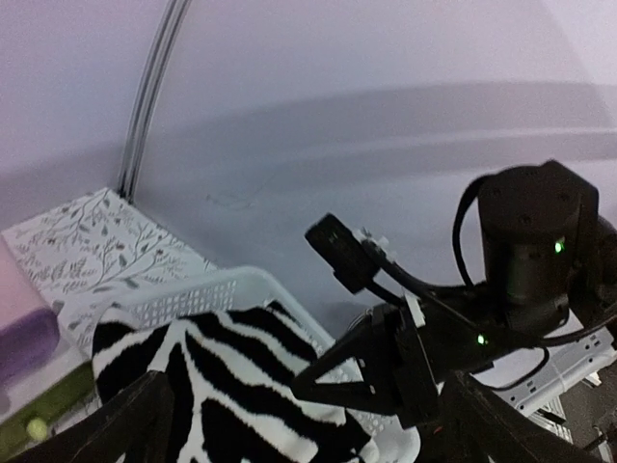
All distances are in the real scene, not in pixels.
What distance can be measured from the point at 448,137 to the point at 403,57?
141 mm

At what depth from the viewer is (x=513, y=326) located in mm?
166

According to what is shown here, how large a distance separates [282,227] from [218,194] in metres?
0.144

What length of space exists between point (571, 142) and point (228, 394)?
0.588 metres

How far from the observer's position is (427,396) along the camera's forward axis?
0.161 meters

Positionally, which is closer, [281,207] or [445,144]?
[445,144]

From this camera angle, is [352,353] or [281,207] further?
[281,207]

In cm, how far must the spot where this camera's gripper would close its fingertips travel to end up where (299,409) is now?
23.7

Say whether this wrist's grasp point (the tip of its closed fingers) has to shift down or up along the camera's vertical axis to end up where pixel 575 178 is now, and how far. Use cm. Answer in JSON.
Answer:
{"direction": "up", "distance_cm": 7.6}

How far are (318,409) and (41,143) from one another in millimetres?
562

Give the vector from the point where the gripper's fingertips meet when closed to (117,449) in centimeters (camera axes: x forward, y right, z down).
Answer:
(-3.5, -4.7, 0.3)

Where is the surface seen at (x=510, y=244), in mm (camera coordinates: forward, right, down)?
(130, 93, 8)

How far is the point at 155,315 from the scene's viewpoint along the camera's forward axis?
0.329 meters

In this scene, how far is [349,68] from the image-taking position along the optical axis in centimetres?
46.9

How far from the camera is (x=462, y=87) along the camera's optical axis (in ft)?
1.403

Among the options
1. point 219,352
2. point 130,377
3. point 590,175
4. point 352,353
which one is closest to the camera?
point 352,353

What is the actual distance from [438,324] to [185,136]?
0.575 meters

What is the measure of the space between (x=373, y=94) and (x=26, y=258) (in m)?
0.608

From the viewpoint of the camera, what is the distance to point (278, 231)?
0.614 m

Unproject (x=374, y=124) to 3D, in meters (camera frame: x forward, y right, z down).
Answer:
(0.492, 0.108, -0.161)

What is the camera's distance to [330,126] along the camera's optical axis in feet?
1.685

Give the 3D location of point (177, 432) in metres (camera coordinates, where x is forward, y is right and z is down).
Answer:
(0.228, -0.109, 0.175)

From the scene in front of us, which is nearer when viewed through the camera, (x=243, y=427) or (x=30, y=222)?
(x=243, y=427)

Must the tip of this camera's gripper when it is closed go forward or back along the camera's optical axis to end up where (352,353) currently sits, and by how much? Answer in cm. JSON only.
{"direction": "forward", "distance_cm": 9.9}

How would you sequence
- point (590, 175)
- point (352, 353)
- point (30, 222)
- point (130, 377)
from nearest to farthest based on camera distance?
point (352, 353), point (130, 377), point (590, 175), point (30, 222)

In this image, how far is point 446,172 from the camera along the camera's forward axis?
18.99 inches

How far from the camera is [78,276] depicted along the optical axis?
0.423 metres
